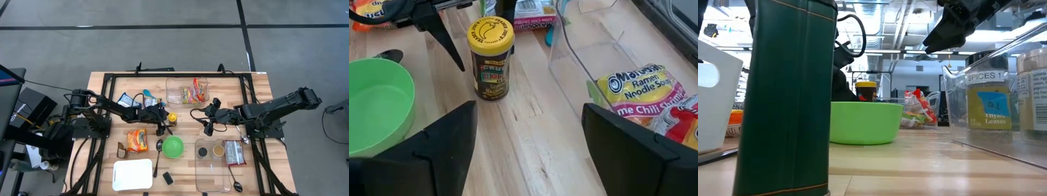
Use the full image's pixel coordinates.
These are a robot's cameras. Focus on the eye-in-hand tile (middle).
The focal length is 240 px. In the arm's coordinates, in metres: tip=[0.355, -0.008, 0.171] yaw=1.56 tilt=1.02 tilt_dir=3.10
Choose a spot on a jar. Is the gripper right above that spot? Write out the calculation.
Jar: at (491, 59)
Spot straight below the gripper: (511, 194)
Error right in the picture ≈ -0.026 m
Error up in the picture ≈ 0.111 m
Picture right, in the arm's axes = (cos(yaw), sin(yaw)) = (cos(1.56), sin(1.56)) = (0.011, 1.000)
Picture up, in the arm's axes = (-sin(yaw), cos(yaw)) = (-1.000, 0.011)
Move = error right × picture right + error up × picture up = -0.026 × (0.011, 1.000) + 0.111 × (-1.000, 0.011) = (-0.111, -0.025) m
Target = tip + move = (0.355, -0.008) + (-0.111, -0.025) = (0.244, -0.033) m
Length of the move = √((-0.111)² + (-0.025)²) = 0.114 m
Lined up (within 0.02 m)? 0.114 ≥ 0.02, so no
